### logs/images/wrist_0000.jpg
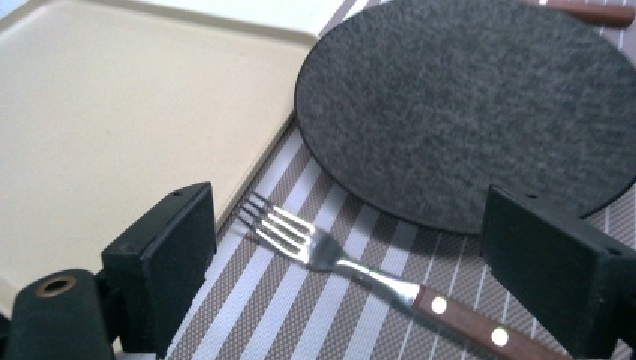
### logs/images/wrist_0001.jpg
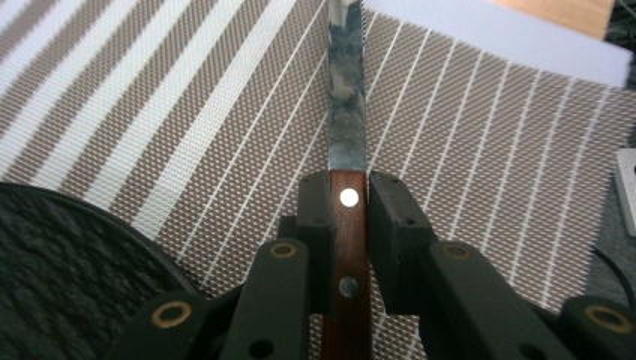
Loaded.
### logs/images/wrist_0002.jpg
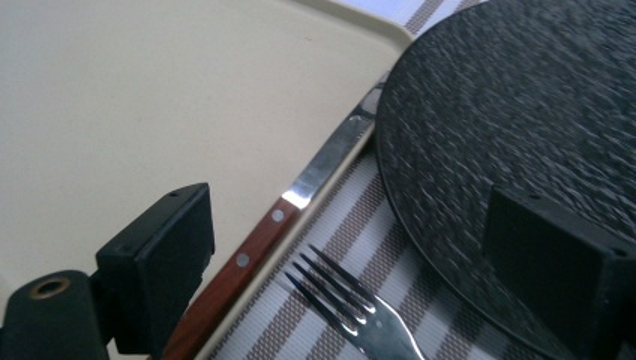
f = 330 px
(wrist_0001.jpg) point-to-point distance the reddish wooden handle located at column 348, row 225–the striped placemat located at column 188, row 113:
8.6 centimeters
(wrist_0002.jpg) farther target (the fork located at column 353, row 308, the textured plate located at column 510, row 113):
The textured plate
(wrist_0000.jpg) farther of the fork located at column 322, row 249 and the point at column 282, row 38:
The point at column 282, row 38
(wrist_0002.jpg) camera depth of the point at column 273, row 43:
23.3 centimeters
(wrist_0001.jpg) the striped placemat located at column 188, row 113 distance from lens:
13.6 centimeters
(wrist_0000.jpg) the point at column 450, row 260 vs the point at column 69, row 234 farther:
The point at column 69, row 234
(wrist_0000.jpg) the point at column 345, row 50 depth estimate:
24.5 centimeters
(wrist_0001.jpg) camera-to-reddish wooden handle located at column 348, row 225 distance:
9.3 centimeters
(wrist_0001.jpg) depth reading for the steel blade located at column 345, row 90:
11.1 centimeters
